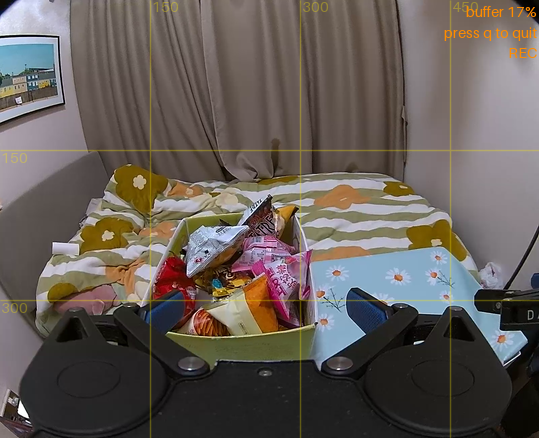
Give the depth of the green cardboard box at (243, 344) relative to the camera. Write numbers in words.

two hundred ninety-nine millimetres

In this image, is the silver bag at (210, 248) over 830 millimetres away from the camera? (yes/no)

no

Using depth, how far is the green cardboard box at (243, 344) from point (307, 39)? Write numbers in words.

one thousand five hundred sixty-four millimetres

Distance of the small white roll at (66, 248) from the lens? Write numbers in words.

seven hundred ninety-four millimetres

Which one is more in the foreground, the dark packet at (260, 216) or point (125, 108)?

the dark packet at (260, 216)

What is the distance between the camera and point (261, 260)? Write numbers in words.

four hundred millimetres

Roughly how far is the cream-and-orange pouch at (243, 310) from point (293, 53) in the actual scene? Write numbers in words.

one thousand four hundred twenty-seven millimetres

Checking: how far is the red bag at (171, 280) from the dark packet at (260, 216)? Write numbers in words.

one hundred ninety-six millimetres

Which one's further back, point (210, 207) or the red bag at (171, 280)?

point (210, 207)

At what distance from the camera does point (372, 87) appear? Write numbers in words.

one thousand two hundred fifty-seven millimetres

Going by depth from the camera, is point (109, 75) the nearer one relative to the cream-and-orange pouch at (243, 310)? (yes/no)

no

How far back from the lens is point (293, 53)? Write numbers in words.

one thousand one hundred sixty-three millimetres

